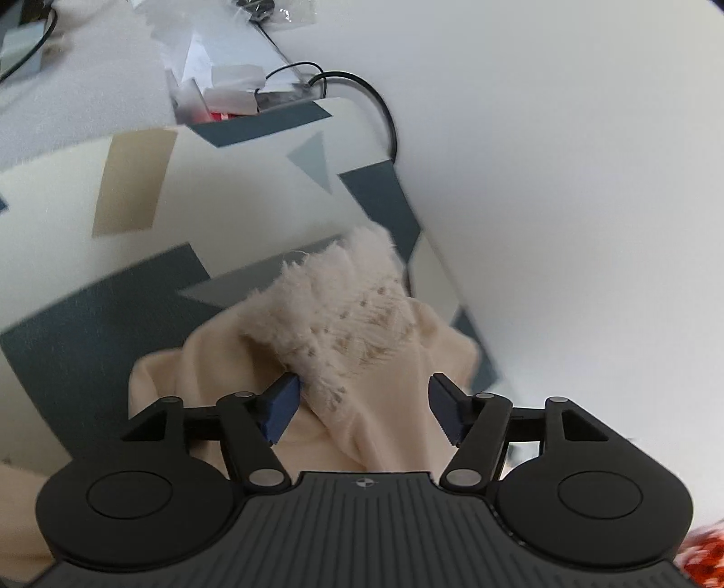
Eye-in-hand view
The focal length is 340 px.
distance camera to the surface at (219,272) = 191 mm
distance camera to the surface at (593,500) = 48 mm
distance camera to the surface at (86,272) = 131 mm
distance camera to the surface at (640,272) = 263 mm
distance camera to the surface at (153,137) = 171 mm
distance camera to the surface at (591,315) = 317 mm
